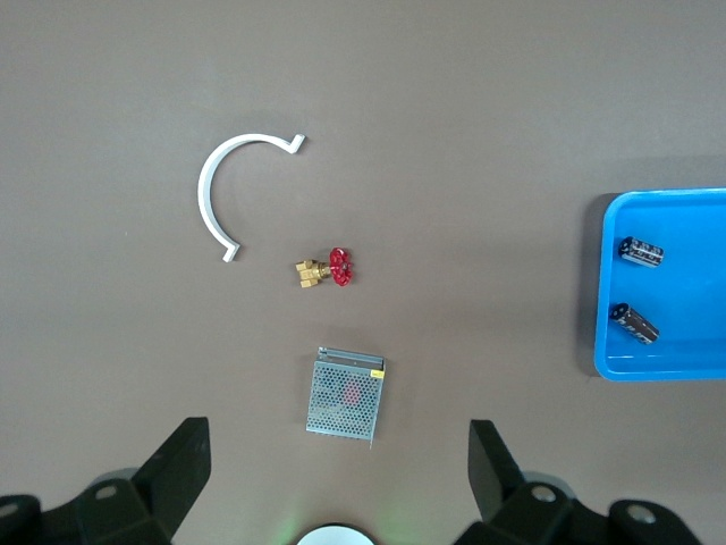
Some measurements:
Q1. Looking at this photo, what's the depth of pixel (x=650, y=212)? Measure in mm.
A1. 596 mm

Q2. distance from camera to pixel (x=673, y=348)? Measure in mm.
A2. 633 mm

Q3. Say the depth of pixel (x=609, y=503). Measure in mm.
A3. 690 mm

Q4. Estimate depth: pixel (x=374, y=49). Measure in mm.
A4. 568 mm

